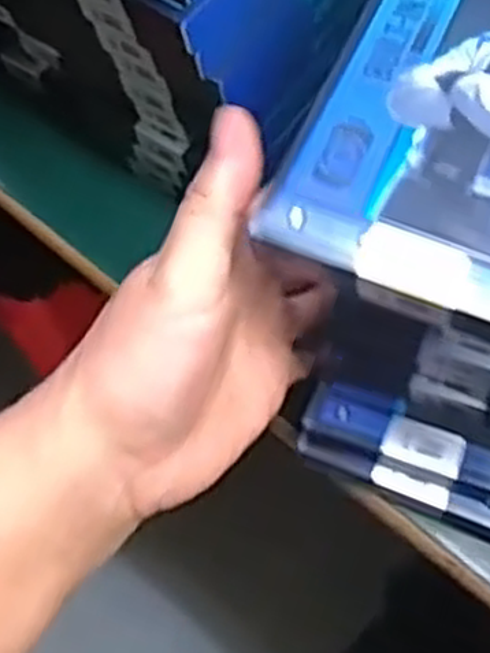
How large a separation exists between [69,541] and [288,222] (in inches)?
4.68

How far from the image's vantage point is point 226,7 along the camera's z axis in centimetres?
33.8

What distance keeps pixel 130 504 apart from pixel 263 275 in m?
0.089

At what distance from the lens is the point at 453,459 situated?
1.204 feet

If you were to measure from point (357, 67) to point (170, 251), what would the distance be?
81 mm

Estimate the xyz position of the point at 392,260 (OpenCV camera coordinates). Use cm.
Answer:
(4.1, -1.8, 27.1)

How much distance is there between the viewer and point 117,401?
301 millimetres

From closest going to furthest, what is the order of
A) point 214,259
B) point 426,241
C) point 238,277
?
1. point 426,241
2. point 214,259
3. point 238,277

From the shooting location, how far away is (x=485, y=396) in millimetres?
356

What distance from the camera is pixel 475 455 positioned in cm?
36.6

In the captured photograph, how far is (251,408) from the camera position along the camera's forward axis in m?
0.353

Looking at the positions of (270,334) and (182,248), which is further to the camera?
(270,334)

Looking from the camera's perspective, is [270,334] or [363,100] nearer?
[363,100]

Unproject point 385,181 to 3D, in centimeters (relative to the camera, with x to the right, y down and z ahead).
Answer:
(4.1, -4.2, 27.9)

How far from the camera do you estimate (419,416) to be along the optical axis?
0.376 metres

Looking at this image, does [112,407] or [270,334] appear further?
[270,334]

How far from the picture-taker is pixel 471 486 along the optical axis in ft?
1.215

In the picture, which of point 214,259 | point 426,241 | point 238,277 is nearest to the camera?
point 426,241

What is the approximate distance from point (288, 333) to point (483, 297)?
0.407ft

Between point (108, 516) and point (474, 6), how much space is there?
0.198 metres

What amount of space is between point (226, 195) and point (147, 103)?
134mm

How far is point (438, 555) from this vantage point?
0.389 meters

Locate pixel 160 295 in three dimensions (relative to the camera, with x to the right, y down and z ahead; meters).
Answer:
(-0.025, -0.010, 0.296)
